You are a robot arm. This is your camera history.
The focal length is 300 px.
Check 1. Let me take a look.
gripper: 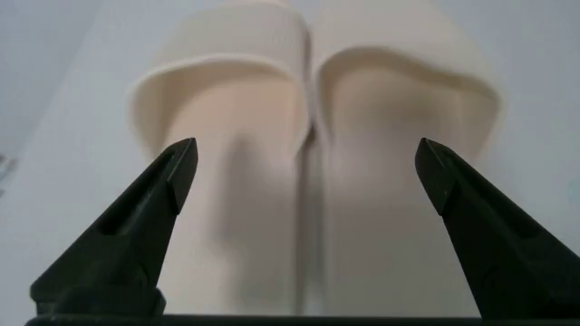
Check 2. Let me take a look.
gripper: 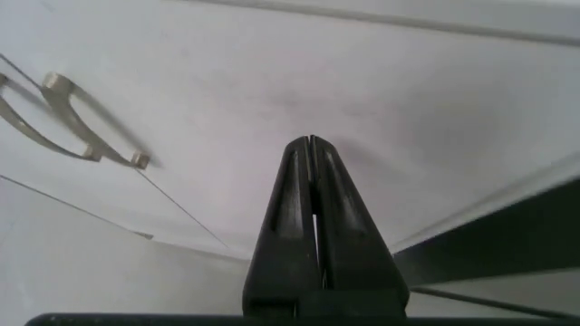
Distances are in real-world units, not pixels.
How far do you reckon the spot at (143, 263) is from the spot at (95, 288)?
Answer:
About 15.8 cm.
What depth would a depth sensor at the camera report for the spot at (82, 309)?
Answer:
The spot at (82, 309) sits about 87.2 cm away.
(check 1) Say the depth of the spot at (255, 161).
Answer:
19.5 cm or so.
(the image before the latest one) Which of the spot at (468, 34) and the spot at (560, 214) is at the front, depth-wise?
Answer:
That's the spot at (560, 214).
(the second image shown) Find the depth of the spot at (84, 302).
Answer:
Estimated at 90.9 cm.
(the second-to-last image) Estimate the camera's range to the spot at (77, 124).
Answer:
Approximately 24.0 cm.
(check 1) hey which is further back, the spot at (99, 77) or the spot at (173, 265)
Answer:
The spot at (99, 77) sits farther back.
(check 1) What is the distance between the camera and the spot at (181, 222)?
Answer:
18.5 cm.
